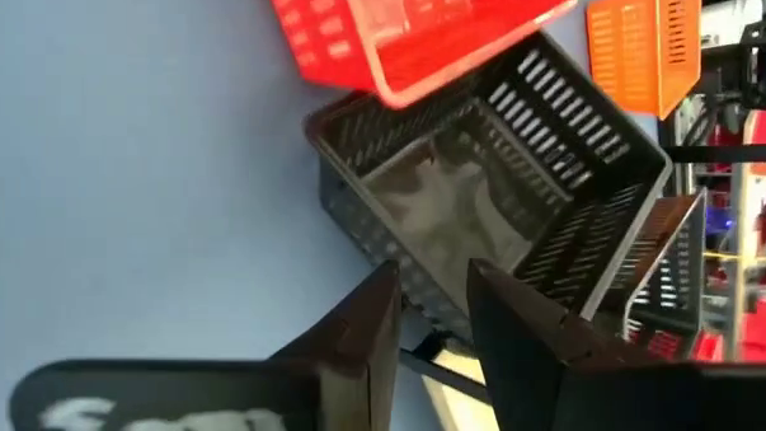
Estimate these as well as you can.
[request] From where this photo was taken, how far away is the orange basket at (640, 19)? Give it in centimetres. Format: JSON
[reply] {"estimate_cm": 32.0}
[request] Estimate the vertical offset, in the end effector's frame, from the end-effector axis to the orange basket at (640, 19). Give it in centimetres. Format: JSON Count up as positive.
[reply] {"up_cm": 8.0}
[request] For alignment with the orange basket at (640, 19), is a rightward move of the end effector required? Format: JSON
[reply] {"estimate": true}
